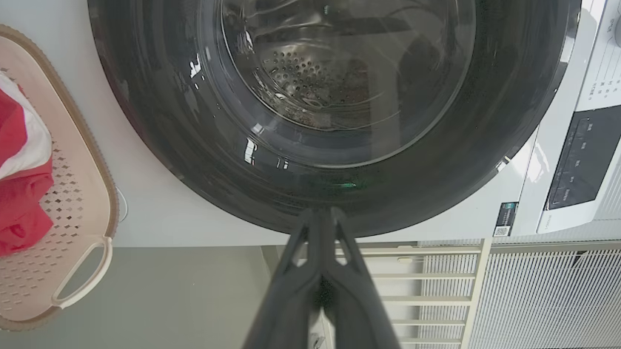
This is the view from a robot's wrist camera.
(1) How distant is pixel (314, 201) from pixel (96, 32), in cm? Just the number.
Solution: 31.7
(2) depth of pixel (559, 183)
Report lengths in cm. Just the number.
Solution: 49.0
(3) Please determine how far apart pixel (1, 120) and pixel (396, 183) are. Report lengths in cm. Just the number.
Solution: 43.3
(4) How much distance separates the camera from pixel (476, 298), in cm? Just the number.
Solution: 172.8
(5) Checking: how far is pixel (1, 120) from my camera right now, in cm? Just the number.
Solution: 35.2
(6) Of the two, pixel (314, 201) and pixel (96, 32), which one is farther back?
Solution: pixel (314, 201)
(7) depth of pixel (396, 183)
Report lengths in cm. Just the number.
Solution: 46.4
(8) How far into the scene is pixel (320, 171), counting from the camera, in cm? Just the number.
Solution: 48.3
